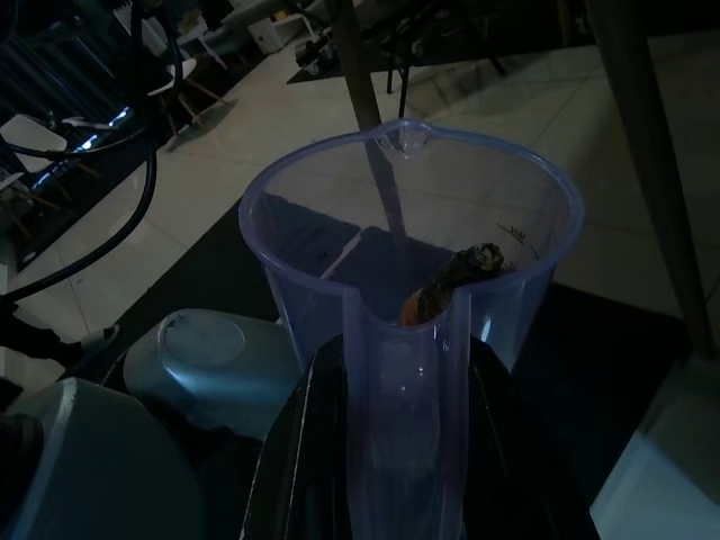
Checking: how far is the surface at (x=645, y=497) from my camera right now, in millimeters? Roughly 638 mm.
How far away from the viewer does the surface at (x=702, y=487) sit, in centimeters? Its depth is about 61.7 cm.
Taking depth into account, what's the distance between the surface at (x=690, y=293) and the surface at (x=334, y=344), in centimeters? ~76.4 cm
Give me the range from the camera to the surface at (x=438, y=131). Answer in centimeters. I'd estimate 16.7 cm.
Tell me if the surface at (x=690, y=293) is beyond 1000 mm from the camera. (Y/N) N.
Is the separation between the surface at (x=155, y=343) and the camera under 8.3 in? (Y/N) N.
